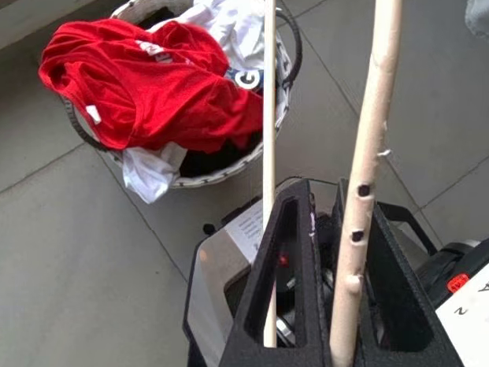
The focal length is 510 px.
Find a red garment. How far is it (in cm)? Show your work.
Position in the image: (135, 72)
Opposite edges: (43, 82), (239, 87)
Size in the image = √((239 - 43)² + (87 - 82)²) = 196 px
Physical size ≈ 31.9 cm
Distance = focal length × physical size / size in the image = 510 × 31.9 / 196 = 83.0 cm
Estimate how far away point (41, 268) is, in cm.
115.0
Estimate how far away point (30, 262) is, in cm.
114.5
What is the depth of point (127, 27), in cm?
87.2
